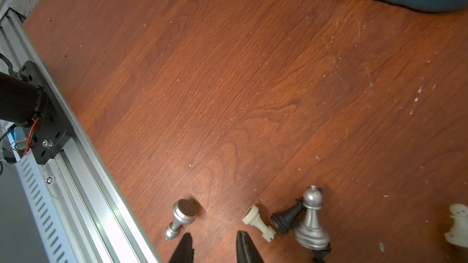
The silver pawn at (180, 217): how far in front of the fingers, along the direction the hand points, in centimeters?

5.4 centimeters.

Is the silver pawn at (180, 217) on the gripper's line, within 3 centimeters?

No.

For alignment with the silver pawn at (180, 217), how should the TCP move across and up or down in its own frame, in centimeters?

3.6 centimeters left, 4.1 centimeters down.

